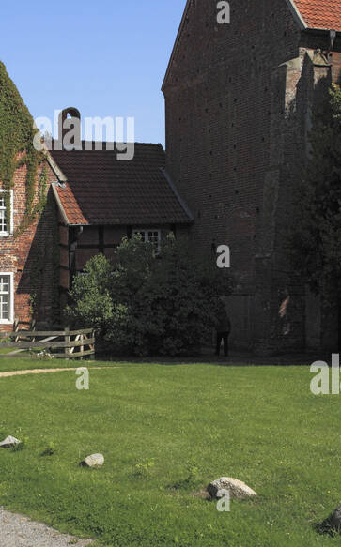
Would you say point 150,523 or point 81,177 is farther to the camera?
point 81,177

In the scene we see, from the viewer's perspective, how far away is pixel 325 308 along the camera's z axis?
3508 cm

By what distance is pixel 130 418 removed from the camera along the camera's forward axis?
60.8 feet

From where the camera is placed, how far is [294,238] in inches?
1259

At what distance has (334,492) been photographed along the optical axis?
12.8 m

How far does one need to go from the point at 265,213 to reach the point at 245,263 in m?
2.81

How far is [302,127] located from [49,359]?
12.5 meters

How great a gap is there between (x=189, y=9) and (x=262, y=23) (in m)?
6.23

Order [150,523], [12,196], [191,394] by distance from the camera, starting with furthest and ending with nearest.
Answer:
[12,196]
[191,394]
[150,523]

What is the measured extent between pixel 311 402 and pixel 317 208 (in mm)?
11211

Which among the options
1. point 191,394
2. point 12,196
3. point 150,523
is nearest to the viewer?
point 150,523

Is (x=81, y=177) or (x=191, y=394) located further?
(x=81, y=177)

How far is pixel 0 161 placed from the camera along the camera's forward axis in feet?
129

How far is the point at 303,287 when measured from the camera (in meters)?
35.7

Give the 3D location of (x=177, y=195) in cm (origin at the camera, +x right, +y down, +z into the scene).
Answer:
(29, -349, 4360)

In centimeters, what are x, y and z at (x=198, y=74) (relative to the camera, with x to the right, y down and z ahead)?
(124, -861, 4180)

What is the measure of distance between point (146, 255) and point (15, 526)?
23.0 meters

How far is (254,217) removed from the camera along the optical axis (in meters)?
37.8

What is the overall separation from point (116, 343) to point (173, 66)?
1569 cm

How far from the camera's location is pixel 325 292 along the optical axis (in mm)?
31827

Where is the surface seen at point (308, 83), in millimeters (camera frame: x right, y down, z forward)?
(4980, -6856, 35241)

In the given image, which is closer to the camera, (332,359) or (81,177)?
(332,359)

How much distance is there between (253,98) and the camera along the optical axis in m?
38.0
